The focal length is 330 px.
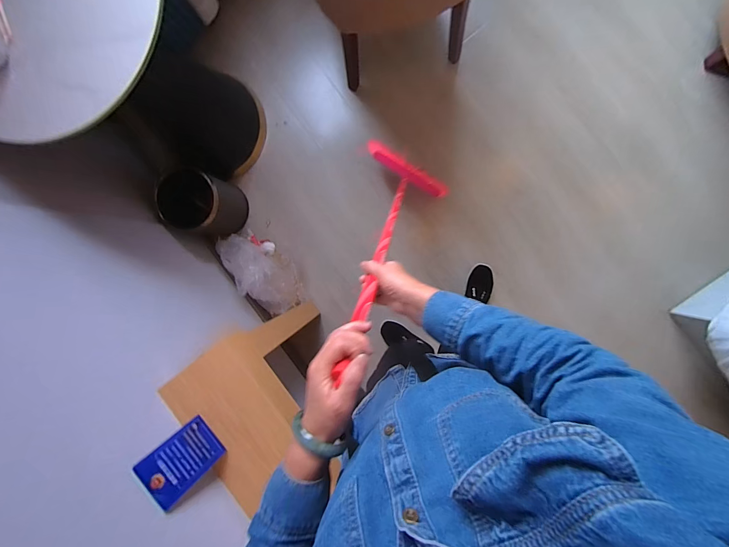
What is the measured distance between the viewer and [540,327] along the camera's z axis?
384 millimetres

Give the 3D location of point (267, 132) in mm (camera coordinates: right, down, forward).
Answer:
(-396, -575, 1329)

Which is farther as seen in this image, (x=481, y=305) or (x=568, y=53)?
(x=568, y=53)

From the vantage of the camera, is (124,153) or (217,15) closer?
(124,153)

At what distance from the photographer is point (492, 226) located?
4.253ft

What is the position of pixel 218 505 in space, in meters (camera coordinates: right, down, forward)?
(-0.317, 0.503, 0.708)

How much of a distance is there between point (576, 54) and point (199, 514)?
1.711 m

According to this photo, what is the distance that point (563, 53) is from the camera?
113.0 cm

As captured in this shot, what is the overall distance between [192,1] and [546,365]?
1.474 m

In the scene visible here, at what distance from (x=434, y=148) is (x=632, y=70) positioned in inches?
26.47

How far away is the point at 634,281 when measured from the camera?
1.163m

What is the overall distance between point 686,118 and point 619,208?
12.32 inches

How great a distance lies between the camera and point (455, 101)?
1.230 meters

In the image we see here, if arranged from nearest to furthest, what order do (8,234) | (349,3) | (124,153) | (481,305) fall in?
(481,305), (8,234), (349,3), (124,153)

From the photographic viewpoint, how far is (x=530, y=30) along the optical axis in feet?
3.690

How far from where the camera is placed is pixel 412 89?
1.228 metres

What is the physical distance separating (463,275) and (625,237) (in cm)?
57.5

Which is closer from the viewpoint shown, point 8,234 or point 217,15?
point 8,234

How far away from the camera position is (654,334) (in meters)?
1.144

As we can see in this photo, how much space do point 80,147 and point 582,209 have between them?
1.599 m

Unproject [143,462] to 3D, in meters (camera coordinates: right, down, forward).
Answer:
(-0.379, 0.325, 0.559)

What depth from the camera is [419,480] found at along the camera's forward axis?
0.876ft

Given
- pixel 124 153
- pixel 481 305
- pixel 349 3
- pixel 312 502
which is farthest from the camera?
pixel 124 153
